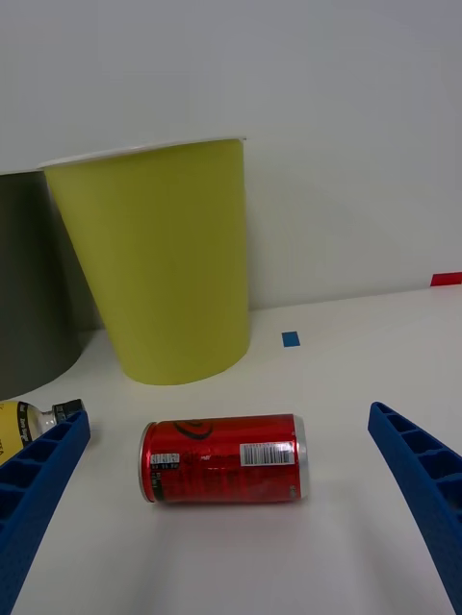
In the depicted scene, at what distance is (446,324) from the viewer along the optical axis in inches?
17.29

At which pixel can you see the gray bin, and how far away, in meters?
[29,289], 0.398 meters

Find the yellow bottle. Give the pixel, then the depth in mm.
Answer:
(23, 420), 279 mm

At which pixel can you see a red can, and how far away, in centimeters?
(224, 458), 23.0 centimeters

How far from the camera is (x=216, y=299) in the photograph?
374 mm

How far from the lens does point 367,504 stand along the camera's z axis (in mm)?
238

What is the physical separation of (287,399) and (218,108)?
1.133 ft

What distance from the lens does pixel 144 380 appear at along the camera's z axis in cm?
40.3

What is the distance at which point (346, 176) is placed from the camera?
483mm

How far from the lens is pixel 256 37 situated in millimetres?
421

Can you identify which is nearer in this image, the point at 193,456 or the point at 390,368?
the point at 193,456

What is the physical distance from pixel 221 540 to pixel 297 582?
0.165 ft

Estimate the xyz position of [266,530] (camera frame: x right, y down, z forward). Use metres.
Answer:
(0.022, 0.137, 0.230)

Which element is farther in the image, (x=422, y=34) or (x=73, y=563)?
(x=422, y=34)

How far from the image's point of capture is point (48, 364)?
0.433m

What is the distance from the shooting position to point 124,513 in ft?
0.836

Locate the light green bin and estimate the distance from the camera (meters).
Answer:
(168, 260), 0.337 meters

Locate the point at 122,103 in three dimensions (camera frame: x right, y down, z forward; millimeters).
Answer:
(-127, -244, 445)

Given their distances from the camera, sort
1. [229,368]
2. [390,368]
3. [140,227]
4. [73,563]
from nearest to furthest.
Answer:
[73,563] → [140,227] → [390,368] → [229,368]

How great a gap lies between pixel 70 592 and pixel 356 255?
0.476 metres

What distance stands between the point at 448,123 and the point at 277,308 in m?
0.315
